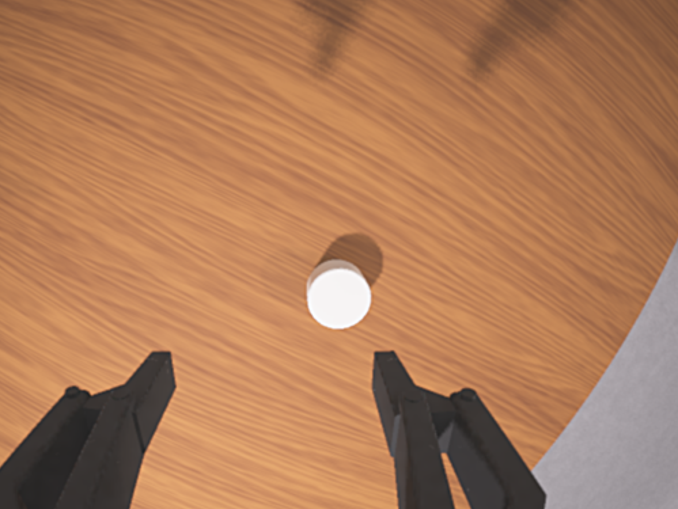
Less than 430 millimeters between the lens and the cylinder near x=337, y=293? Write 1 for yes and 0 for no.
1

More than 500 millimeters between the camera and the spot at pixel x=613, y=92? Write 1 for yes and 0 for no.
0

Of the spot at pixel x=628, y=494 and the spot at pixel x=61, y=79, is the latter farther from the camera? Write 1 for yes and 0 for no.
0

Find the depth of the spot at pixel x=632, y=485. Reply in plain English.
The z-distance from the camera to the spot at pixel x=632, y=485 is 1591 millimeters.

Give me the range from the camera to the spot at pixel x=640, y=481. Reply in plain English.
The z-distance from the camera to the spot at pixel x=640, y=481 is 1595 millimeters.

Distance of the spot at pixel x=425, y=145 from the lens? Reply in plain English.
The distance between the camera and the spot at pixel x=425, y=145 comes out to 256 millimeters.

Give the depth of the spot at pixel x=34, y=117 relative to the camera. Reply in plain English.
In camera coordinates, the spot at pixel x=34, y=117 has a depth of 222 millimeters.

